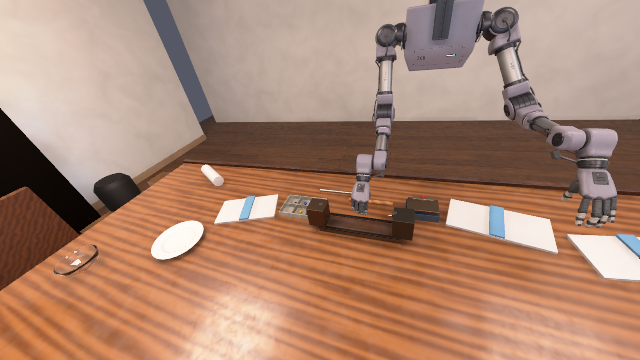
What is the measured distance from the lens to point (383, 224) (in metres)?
1.012

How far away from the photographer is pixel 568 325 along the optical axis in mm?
654

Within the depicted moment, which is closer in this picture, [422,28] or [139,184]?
[422,28]

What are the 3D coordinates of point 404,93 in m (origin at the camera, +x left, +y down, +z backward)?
(-1.378, -1.411, -3.746)

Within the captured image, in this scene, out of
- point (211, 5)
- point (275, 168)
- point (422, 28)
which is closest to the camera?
point (422, 28)

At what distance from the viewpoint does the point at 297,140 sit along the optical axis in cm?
393.5

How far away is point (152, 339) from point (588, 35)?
4822 millimetres

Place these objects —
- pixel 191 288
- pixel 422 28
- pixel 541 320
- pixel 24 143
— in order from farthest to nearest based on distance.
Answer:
pixel 24 143 → pixel 422 28 → pixel 191 288 → pixel 541 320

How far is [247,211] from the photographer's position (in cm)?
122.1

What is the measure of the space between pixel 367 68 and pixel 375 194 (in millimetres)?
3138

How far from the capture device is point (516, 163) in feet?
8.623

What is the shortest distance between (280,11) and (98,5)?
7.599 feet

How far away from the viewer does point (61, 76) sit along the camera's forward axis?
2.604 metres

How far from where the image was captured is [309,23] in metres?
3.587

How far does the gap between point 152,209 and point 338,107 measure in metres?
3.494

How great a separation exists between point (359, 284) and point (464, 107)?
12.444ft

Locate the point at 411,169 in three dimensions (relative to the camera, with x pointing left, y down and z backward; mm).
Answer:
(-1117, -128, -2805)

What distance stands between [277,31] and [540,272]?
14.264 ft

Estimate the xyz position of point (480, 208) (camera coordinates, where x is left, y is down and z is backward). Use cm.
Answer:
(-72.4, 12.9, -103.6)

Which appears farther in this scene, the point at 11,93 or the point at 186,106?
the point at 186,106

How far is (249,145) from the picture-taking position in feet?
13.228

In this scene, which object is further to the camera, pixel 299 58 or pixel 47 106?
pixel 299 58

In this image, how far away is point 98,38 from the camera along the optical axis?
2885 millimetres
